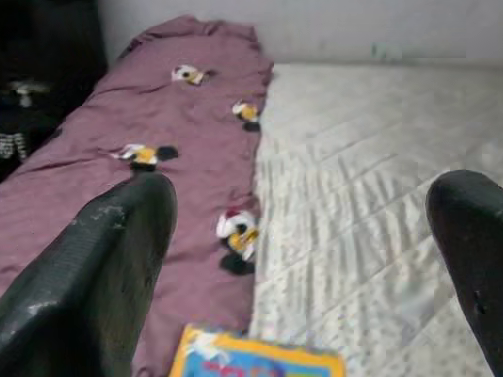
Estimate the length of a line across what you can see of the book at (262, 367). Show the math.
Physical span ≈ 18.7 cm
Edge pixels: (172, 367), (344, 367)
Span in pixels = 344 − 172 = 172 px
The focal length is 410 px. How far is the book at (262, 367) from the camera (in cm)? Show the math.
Depth = focal length × physical span ÷ span in pixels = 410 × 18.7 ÷ 172 = 44.6 cm
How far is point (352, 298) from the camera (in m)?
0.54
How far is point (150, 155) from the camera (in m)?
0.83
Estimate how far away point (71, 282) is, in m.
0.06
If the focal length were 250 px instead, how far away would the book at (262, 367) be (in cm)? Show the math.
Depth = focal length × physical span ÷ span in pixels = 250 × 18.7 ÷ 172 = 27.2 cm
